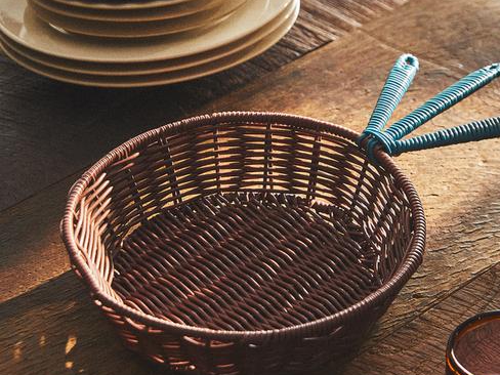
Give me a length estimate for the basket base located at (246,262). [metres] Estimated 0.179 metres.
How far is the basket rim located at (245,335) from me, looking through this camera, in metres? That's 0.960 metres.
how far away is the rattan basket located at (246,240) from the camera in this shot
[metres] 1.124 metres from the camera.
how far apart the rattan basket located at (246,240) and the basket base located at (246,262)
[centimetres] Roughly 2.6 centimetres in a straight line.
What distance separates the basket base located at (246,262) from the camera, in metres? 1.103 metres or so.
